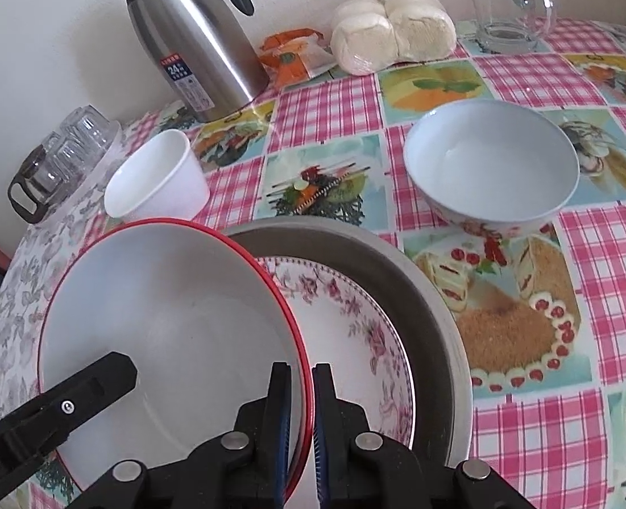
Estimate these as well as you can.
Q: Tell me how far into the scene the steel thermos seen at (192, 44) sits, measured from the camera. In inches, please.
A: 14.2 inches
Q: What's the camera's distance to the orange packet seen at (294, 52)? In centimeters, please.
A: 39.3 centimeters
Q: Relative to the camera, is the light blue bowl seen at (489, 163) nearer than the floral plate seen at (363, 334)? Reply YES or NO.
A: NO
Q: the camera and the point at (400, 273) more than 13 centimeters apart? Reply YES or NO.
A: YES
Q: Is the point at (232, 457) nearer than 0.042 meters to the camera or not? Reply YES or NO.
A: NO
